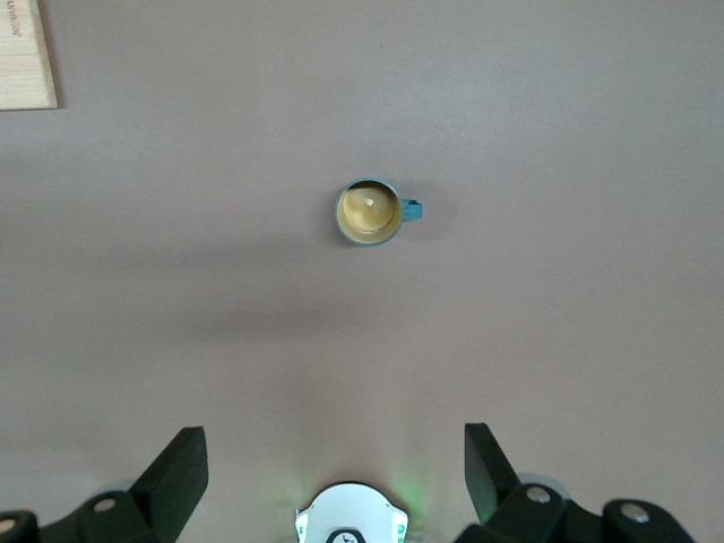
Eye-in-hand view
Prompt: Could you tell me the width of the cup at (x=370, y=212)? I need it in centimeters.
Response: 9.2 centimeters or so.

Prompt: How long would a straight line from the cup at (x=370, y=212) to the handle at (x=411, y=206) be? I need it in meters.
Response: Straight line: 0.060 meters.

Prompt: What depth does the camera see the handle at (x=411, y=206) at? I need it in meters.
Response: It's roughly 0.582 meters from the lens.

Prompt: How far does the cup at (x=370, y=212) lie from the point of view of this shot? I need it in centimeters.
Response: About 60.9 centimeters.

